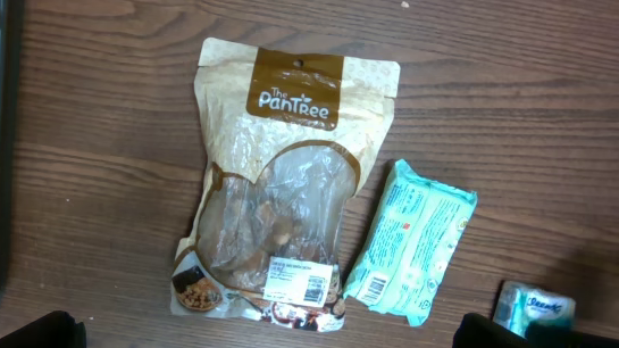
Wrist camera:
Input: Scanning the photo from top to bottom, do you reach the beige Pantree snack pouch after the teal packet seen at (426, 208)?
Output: no
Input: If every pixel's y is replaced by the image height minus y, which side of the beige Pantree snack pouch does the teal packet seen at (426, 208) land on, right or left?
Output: right
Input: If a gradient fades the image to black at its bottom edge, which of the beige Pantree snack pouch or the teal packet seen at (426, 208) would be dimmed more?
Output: the teal packet
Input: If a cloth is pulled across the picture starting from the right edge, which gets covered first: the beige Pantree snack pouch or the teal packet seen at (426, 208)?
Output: the teal packet
